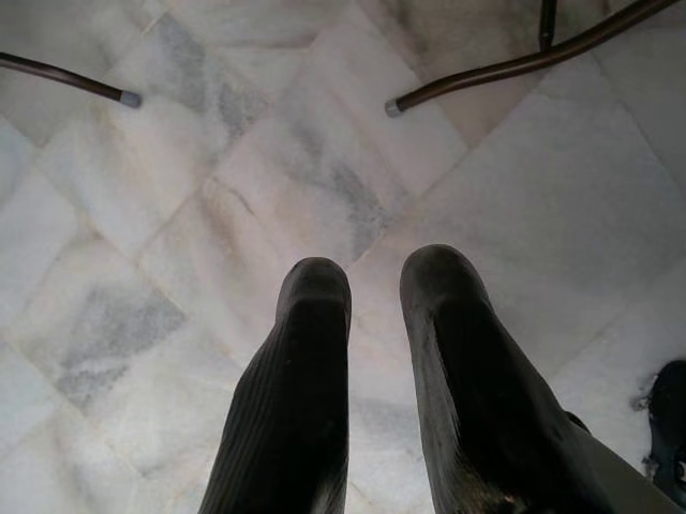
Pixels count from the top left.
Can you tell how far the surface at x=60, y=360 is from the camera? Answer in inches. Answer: 30.0 inches.
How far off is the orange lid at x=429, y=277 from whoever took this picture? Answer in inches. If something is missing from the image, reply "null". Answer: null
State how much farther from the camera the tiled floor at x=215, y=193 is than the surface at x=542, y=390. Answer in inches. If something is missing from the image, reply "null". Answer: 26.0 inches.
